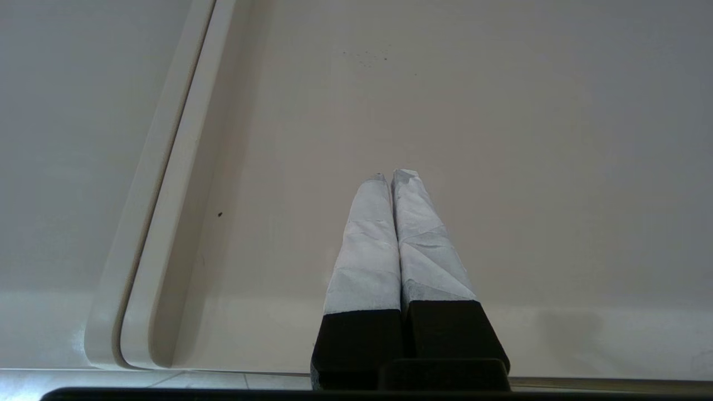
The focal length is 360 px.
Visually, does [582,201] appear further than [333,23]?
No

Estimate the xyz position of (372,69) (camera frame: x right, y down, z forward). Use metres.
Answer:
(0.012, -0.105, 0.281)

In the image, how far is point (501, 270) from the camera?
0.692 ft

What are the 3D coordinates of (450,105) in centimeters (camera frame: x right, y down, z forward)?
(6.8, -7.3, 26.5)

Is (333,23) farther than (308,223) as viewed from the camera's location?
Yes

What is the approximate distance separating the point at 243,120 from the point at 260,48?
71mm

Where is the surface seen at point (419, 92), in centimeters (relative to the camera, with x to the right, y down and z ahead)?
(4.7, -8.4, 27.1)

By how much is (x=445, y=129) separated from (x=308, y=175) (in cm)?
10.3

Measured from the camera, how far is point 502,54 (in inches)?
11.24

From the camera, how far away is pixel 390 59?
28.5cm

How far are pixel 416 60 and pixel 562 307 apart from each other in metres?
0.20

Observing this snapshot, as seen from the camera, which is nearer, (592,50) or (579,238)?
(579,238)

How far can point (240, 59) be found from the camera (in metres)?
0.29

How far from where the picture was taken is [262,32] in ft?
0.98

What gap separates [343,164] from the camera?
0.25 m

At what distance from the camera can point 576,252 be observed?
0.705 ft

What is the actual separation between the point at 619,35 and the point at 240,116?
0.31 m

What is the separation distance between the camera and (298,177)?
0.783 feet

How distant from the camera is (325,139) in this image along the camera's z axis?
0.840ft

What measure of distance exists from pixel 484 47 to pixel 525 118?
7.3 cm

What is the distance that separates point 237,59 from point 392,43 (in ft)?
0.41
